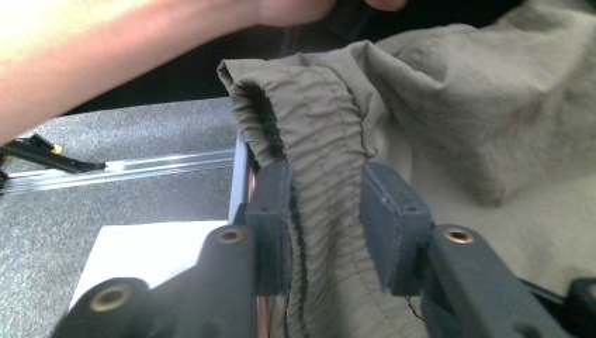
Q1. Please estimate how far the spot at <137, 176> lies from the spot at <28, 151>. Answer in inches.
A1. approx. 13.3 in

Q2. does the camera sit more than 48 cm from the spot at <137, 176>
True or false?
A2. true

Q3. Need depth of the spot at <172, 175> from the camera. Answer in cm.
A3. approx. 109.5 cm

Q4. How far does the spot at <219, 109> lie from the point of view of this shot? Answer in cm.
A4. approx. 130.2 cm

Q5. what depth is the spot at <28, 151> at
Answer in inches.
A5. approx. 39.7 in

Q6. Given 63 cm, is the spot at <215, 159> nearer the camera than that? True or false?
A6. false

